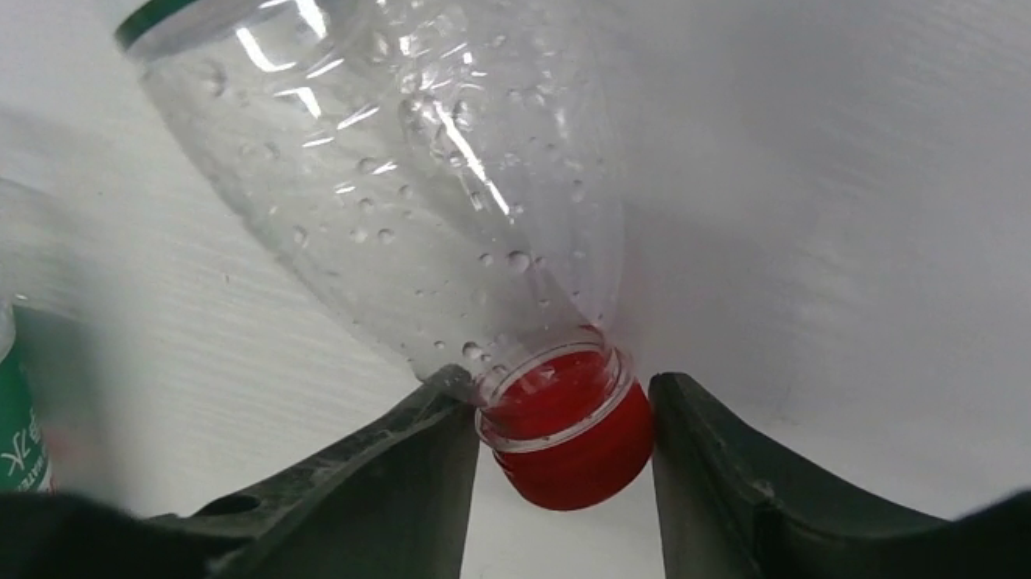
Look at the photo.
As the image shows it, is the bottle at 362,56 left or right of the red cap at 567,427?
left
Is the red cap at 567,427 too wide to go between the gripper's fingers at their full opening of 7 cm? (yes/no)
no
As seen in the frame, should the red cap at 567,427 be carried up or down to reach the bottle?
up
